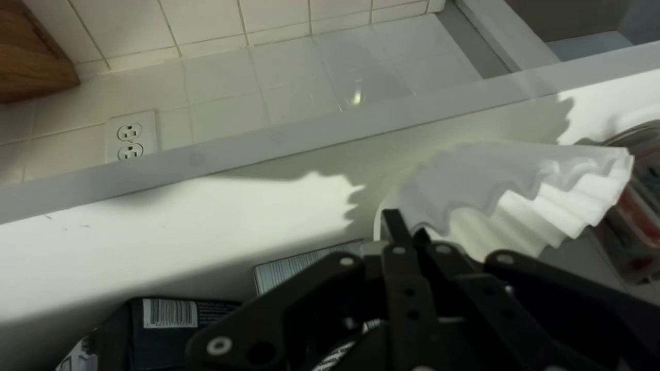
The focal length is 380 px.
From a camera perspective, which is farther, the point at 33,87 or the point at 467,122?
the point at 33,87

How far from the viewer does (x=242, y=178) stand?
17.2 cm

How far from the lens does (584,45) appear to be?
255.8 centimetres

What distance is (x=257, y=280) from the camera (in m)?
0.25

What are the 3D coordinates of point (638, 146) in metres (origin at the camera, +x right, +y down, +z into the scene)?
(0.199, -0.027, 0.247)

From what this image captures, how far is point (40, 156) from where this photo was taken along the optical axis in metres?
0.52

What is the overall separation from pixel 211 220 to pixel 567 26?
2949 millimetres

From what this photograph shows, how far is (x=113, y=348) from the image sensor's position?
0.704 ft

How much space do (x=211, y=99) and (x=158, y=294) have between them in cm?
40.2

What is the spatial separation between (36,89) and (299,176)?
0.54 metres

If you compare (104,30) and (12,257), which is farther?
(104,30)

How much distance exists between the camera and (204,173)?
0.16 metres

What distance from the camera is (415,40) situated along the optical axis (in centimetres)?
67.3

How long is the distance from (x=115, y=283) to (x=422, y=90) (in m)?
0.52

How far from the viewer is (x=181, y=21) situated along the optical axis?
0.58 m

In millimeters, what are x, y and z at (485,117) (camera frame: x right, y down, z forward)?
(77, -35, 190)

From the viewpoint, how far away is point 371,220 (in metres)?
0.25

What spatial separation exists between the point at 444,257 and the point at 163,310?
0.19m

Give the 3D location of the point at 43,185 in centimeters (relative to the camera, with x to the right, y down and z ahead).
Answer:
(-12.1, -0.1, 15.8)

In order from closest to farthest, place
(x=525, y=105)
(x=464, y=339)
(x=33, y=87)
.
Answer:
(x=464, y=339) → (x=525, y=105) → (x=33, y=87)

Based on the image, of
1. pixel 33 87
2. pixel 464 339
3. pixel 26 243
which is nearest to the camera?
pixel 464 339

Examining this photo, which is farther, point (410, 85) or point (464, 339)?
point (410, 85)

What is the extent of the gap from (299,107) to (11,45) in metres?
0.35
